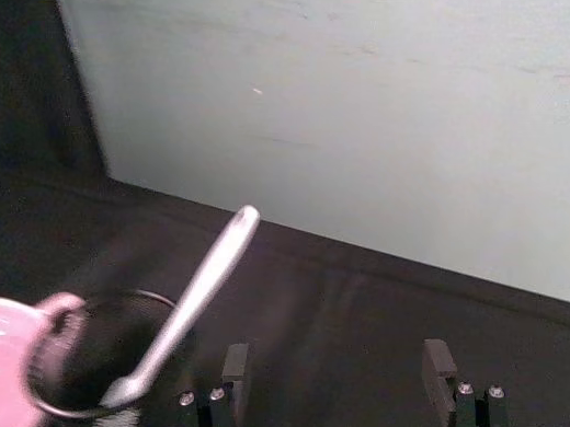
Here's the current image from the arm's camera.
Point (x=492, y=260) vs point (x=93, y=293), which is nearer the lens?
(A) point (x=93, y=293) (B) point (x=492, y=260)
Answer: (A) point (x=93, y=293)
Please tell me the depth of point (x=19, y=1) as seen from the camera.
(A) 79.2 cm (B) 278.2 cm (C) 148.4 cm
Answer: (A) 79.2 cm
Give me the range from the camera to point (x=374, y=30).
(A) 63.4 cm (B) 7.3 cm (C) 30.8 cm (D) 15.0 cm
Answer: (A) 63.4 cm
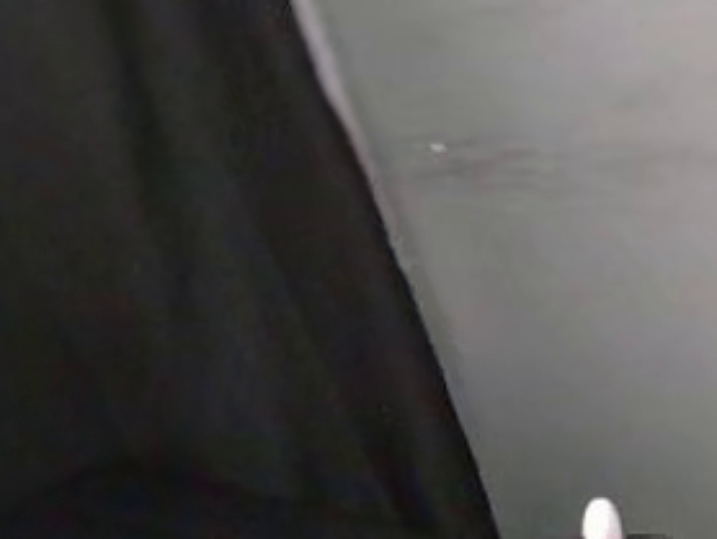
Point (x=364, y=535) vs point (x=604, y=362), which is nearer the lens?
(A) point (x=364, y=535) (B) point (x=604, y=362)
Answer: (A) point (x=364, y=535)
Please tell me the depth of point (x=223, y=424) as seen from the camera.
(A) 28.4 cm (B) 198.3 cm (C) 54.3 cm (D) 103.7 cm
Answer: (D) 103.7 cm
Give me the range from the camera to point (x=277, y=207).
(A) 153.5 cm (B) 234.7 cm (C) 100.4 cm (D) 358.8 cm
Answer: (C) 100.4 cm
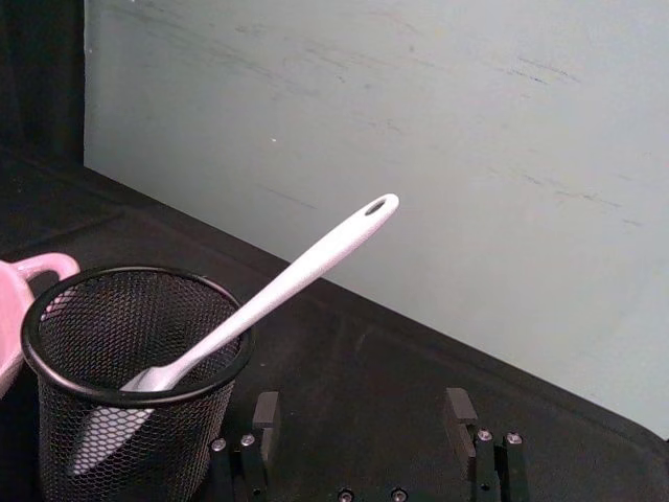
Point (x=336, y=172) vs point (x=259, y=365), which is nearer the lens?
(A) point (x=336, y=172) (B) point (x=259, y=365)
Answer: (B) point (x=259, y=365)
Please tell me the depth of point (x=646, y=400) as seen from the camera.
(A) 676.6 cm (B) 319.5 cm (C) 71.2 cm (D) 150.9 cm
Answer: (C) 71.2 cm
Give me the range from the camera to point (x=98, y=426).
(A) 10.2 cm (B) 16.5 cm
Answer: (B) 16.5 cm
